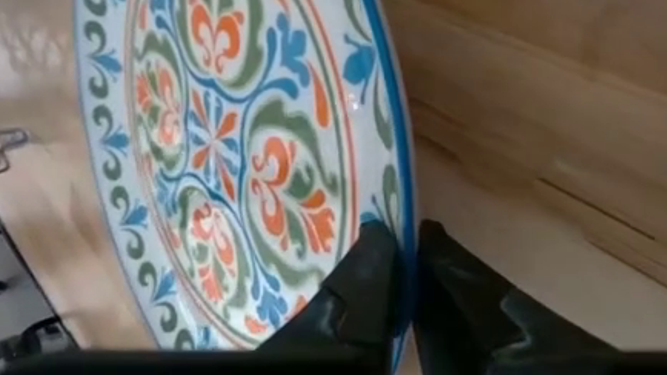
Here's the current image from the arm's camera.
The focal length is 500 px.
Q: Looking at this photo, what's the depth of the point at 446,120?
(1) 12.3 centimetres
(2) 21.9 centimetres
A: 1
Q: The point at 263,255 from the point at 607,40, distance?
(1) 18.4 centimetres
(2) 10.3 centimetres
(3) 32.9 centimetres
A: 2
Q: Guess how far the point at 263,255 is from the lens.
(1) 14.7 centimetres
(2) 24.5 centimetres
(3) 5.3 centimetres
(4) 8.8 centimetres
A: 1
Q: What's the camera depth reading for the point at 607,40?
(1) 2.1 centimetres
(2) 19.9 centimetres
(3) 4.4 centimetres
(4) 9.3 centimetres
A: 4
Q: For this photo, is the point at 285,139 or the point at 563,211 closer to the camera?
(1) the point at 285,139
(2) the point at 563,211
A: 2
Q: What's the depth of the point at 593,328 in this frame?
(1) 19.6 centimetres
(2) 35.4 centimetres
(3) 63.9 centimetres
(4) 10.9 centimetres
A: 4
